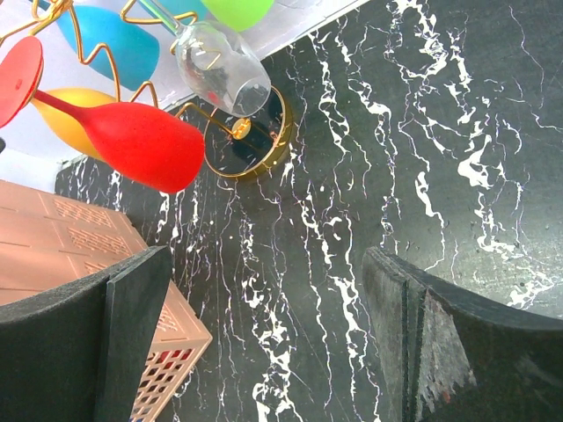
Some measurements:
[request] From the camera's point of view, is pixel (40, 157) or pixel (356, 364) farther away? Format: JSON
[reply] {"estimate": "pixel (40, 157)"}
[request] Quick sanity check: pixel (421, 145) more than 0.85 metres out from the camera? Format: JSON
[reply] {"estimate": false}
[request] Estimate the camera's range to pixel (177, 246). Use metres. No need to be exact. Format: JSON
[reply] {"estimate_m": 0.56}
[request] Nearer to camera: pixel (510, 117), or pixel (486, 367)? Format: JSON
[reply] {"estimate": "pixel (486, 367)"}
